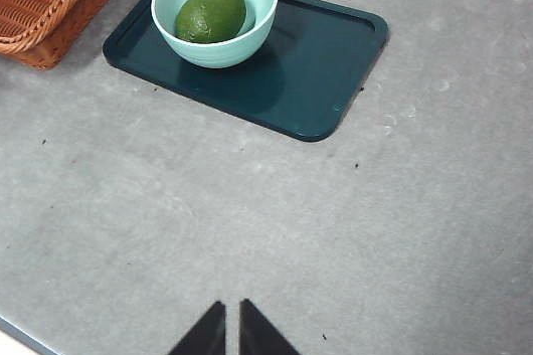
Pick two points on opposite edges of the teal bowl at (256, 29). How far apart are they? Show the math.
Physical span ≈ 11.1 cm
Edges: (152, 17), (274, 17)
Span in the image = 274 - 152 = 122 px
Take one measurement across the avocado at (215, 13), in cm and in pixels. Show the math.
Physical span ≈ 6.4 cm
Edges: (178, 13), (245, 13)
Span in the image = 245 - 178 = 67 px
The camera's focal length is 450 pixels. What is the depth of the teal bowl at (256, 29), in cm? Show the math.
Depth = focal length · physical span / span in the image = 450 · 11.1 / 122 = 40.9 cm
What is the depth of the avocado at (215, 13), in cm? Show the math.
Depth = focal length · physical span / span in the image = 450 · 6.4 / 67 = 43.0 cm
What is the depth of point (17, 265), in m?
0.392
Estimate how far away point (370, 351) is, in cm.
32.6
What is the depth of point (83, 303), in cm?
36.9
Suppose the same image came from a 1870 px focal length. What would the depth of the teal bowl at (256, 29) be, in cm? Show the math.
Depth = focal length · physical span / span in the image = 1870 · 11.1 / 122 = 170.1 cm
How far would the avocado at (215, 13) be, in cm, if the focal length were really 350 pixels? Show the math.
Depth = focal length · physical span / span in the image = 350 · 6.4 / 67 = 33.4 cm
